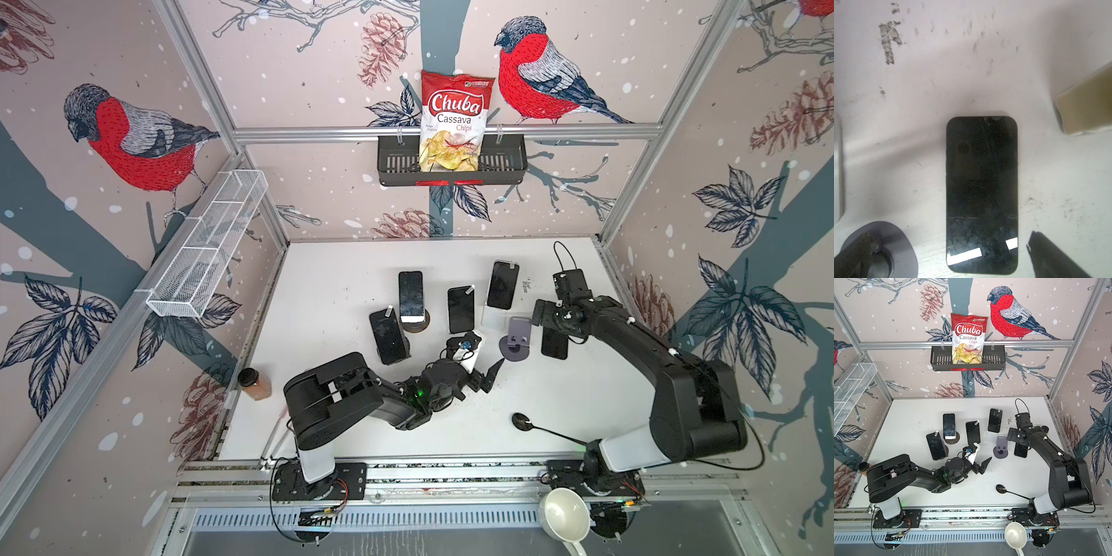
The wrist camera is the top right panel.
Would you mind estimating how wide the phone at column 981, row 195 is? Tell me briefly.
The phone at column 981, row 195: about 2.8 in.
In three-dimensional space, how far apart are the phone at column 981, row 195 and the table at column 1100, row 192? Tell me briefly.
About 4.8 in, straight-line.
